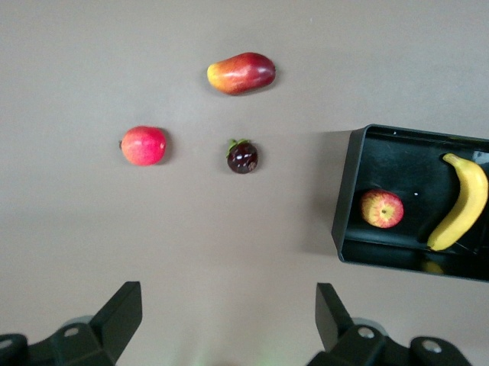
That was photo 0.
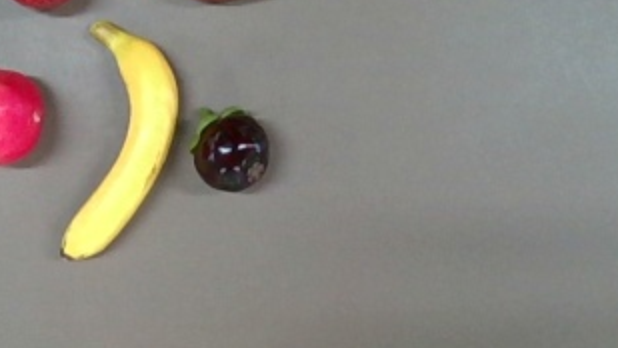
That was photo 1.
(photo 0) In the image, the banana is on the right.
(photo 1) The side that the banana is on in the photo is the left.
